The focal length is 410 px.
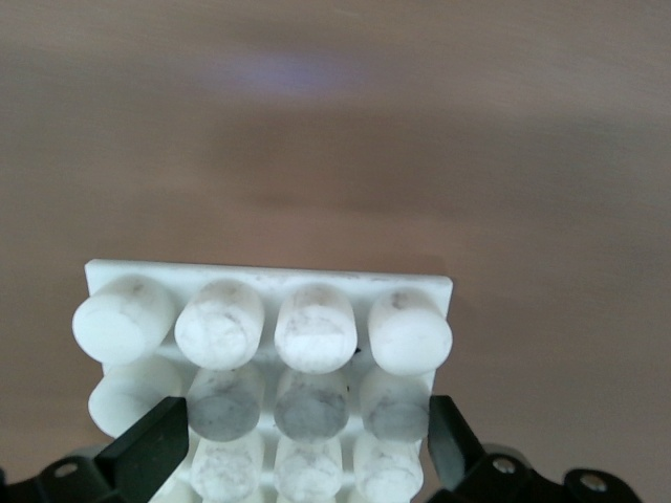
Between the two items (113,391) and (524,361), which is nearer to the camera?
(113,391)

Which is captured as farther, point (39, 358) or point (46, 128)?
point (39, 358)

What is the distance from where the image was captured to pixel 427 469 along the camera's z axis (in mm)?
193

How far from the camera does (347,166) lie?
0.13 meters

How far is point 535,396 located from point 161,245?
15.7 centimetres

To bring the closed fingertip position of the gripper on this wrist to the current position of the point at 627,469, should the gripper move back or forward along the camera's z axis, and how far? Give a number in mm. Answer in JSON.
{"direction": "forward", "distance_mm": 19}

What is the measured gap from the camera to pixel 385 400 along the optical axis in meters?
0.14

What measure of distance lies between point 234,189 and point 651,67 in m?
0.14

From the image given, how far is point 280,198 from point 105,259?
6.6 cm

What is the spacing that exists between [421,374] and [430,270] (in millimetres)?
36

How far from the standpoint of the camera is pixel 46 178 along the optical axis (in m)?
0.13

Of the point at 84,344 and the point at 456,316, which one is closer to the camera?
the point at 84,344

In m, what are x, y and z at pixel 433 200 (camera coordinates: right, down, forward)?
(0.032, -0.018, 0.136)

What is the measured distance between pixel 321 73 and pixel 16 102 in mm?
92

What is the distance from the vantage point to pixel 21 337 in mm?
149

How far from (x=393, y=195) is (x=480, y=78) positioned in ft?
0.14

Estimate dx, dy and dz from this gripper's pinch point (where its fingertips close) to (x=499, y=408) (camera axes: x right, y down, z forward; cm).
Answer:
(7.8, 0.5, 0.4)

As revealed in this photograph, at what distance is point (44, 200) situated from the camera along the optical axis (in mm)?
131

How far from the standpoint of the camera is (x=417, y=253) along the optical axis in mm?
143

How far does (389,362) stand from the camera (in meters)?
0.13

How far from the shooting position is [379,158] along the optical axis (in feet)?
0.43

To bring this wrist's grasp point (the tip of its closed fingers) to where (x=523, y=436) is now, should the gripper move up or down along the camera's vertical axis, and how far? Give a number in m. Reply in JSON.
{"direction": "down", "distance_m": 0.020}

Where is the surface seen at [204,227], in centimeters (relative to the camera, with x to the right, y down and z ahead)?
(-4.5, -0.9, 13.7)

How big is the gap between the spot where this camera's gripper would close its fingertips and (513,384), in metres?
0.08

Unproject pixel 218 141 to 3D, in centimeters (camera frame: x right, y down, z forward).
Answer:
(-3.8, -3.5, 12.7)
